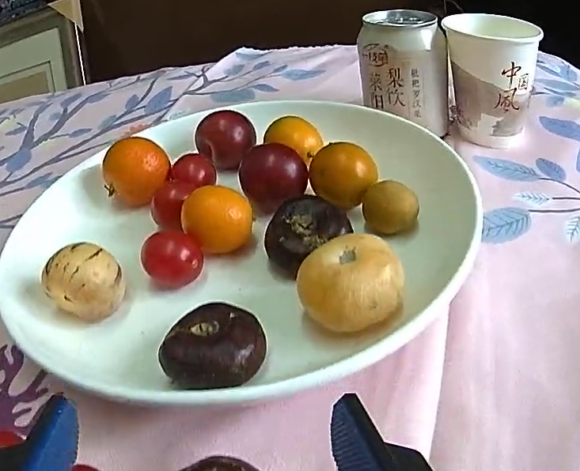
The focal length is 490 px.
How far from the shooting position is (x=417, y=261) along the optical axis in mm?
222

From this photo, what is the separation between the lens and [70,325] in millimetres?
215

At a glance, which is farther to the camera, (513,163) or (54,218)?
(513,163)

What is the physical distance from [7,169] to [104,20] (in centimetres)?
82.9

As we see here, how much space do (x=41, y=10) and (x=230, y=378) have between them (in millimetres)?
1214

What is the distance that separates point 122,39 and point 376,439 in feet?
3.95

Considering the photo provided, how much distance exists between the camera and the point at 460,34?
0.29 m

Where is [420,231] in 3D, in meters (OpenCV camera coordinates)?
(0.066, -0.003, 0.239)

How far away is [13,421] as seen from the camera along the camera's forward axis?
183 millimetres

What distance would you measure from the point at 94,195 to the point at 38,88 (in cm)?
101.2

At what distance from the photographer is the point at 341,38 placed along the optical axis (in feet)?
3.39

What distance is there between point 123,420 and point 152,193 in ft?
0.48

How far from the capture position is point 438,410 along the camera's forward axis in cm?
17.2

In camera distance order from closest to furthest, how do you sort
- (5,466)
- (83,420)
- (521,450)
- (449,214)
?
(5,466) → (521,450) → (83,420) → (449,214)

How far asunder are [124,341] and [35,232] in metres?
0.10

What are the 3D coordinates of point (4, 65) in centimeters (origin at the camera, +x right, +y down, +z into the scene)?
(-73.7, -47.9, 108.5)

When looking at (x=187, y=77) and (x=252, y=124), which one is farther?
(x=187, y=77)

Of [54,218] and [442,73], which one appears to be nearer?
[54,218]

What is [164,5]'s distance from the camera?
1.04 meters

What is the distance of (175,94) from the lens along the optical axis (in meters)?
0.47

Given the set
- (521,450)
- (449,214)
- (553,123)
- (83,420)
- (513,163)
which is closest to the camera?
(521,450)

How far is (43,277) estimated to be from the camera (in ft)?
0.68

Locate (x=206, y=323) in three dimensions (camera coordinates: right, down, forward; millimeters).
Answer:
(-32, 34, 184)
